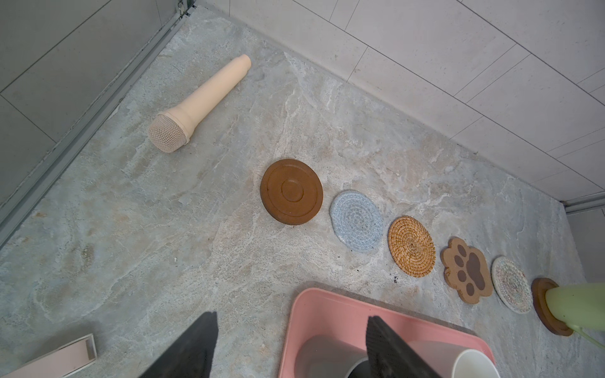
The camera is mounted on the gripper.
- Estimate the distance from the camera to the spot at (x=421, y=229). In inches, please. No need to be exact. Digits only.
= 16
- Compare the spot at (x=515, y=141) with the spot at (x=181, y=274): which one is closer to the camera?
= spot at (x=181, y=274)
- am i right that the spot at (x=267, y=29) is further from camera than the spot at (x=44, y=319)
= yes
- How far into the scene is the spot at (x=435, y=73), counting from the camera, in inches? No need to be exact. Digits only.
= 18
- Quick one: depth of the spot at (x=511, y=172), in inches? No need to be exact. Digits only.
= 24
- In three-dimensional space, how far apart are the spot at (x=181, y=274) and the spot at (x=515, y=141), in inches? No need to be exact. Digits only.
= 31
